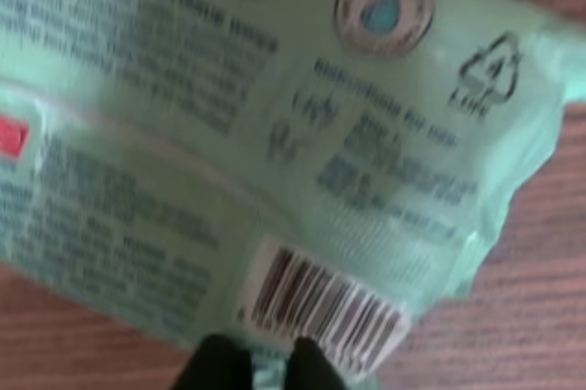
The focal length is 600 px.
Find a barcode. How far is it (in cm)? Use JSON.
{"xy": [305, 302], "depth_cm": 10.1}
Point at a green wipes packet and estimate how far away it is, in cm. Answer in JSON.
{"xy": [211, 109], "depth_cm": 9.2}
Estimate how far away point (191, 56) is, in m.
0.089
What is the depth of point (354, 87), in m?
0.089
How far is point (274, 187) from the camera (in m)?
0.095
